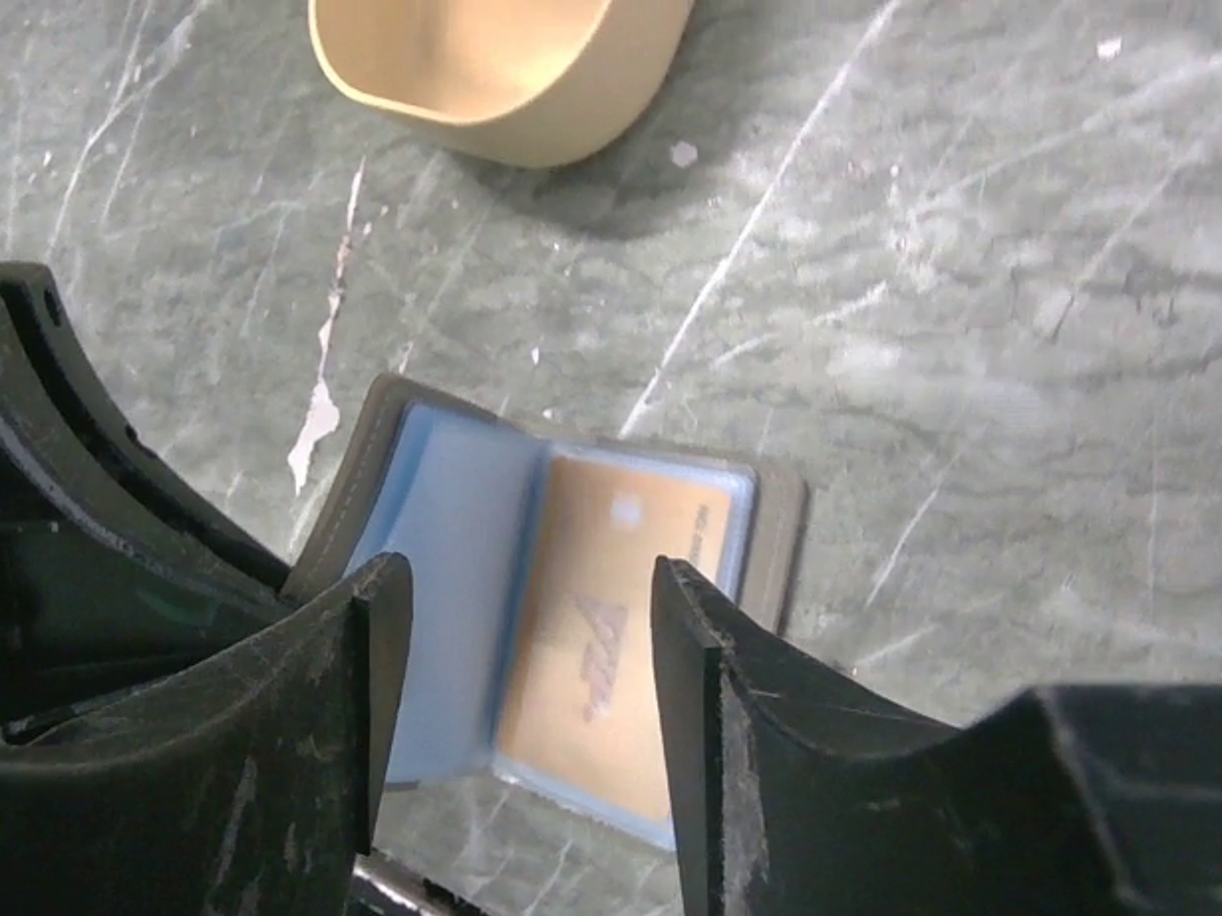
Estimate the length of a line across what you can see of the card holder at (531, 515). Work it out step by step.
True span ≈ 9.8 cm
Edge pixels: (494, 769), (573, 434)
Span in pixels = √((573 − 494)² + (769 − 434)²) = 344 px
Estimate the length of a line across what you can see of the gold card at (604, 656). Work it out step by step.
True span ≈ 8.7 cm
Edge pixels: (578, 786), (642, 471)
Span in pixels = √((642 − 578)² + (786 − 471)²) = 321 px
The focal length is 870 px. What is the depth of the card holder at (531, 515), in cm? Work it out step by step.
Depth = focal length × true span / span in pixels = 870 × 9.8 / 344 = 24.8 cm
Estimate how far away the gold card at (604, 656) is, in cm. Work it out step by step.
Depth = focal length × true span / span in pixels = 870 × 8.7 / 321 = 23.6 cm
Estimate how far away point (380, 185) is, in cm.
28.5
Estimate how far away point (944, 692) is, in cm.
19.5
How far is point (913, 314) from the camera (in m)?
0.202
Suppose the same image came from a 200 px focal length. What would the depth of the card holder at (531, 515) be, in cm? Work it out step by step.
Depth = focal length × true span / span in pixels = 200 × 9.8 / 344 = 5.7 cm
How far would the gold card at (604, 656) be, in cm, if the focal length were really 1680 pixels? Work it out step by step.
Depth = focal length × true span / span in pixels = 1680 × 8.7 / 321 = 45.5 cm
